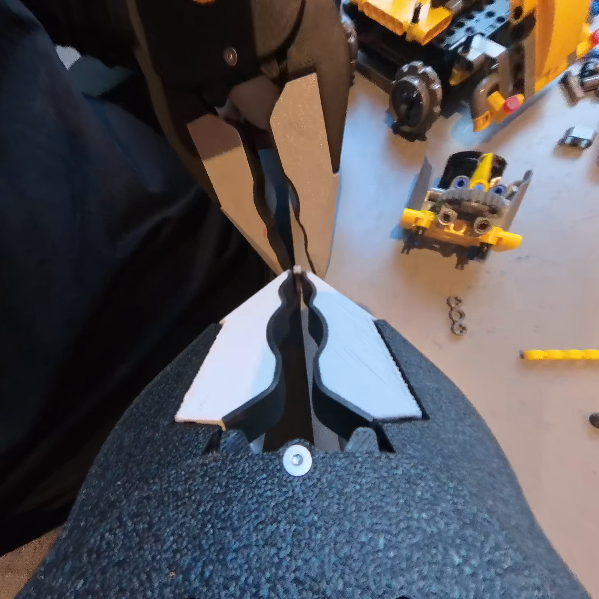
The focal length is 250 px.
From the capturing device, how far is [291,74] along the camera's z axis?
0.355ft

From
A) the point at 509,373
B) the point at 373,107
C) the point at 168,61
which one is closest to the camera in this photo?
the point at 168,61

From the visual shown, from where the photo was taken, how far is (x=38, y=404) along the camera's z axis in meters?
0.129

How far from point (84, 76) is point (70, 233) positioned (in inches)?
11.43

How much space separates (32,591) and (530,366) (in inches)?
7.50

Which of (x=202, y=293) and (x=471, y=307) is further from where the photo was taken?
(x=202, y=293)

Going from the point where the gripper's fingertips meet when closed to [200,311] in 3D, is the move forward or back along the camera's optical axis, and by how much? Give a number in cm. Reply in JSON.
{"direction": "forward", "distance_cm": 3.3}

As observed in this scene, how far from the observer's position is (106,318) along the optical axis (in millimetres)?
143

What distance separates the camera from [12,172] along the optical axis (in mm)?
129

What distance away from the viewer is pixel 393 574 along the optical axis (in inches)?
1.50

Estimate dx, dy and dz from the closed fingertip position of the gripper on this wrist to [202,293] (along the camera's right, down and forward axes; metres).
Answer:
(-0.070, 0.010, 0.030)

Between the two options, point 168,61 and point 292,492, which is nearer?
point 292,492

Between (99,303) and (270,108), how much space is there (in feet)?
0.465

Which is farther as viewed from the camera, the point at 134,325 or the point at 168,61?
the point at 134,325

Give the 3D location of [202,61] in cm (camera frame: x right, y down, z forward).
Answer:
(-4.2, -10.2, 10.8)

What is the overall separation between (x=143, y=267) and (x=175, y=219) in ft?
0.137

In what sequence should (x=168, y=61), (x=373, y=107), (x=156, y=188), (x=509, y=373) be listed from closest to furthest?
(x=168, y=61), (x=509, y=373), (x=156, y=188), (x=373, y=107)

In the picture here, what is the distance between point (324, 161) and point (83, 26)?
270mm

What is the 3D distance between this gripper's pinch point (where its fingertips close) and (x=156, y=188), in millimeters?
119

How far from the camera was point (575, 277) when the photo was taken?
0.140 meters

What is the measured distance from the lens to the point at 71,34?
0.706ft

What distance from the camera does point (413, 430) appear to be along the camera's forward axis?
0.201 feet

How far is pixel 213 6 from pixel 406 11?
0.140 metres

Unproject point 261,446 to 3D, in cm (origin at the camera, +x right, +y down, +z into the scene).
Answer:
(-2.2, 8.7, 14.9)

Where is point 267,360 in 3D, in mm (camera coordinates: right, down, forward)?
(-10, 19, 80)

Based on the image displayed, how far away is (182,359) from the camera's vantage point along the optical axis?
8.0 centimetres

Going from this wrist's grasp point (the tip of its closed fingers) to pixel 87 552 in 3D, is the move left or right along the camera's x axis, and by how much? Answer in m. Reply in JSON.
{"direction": "left", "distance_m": 0.033}
